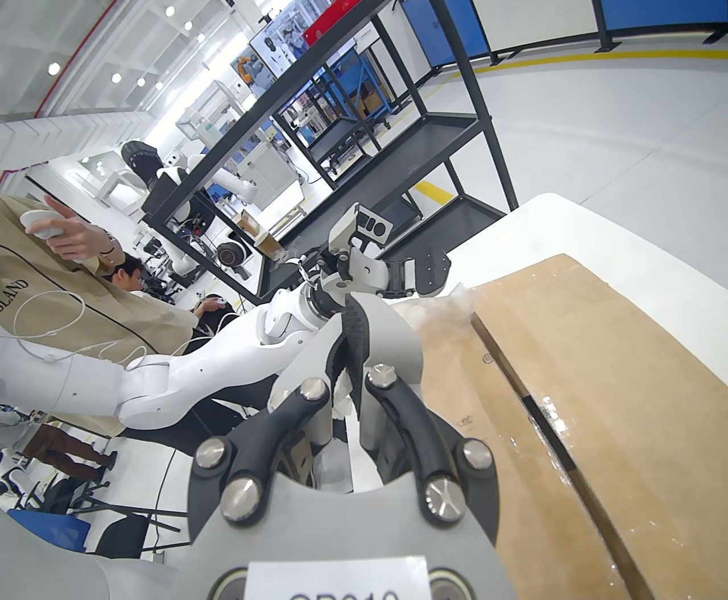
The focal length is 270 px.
range to pixel (259, 471) (mm): 64
camera range gap pixel (536, 322) over pixel (516, 463) (mm): 51
sensor-to-pixel (564, 479) distance (mm): 184
closer to camera (pixel (648, 500) vs pixel (376, 109)): pixel (648, 500)
pixel (607, 207) depth value (mm): 1050
dist pixel (648, 500) to pixel (536, 322) (mm): 149
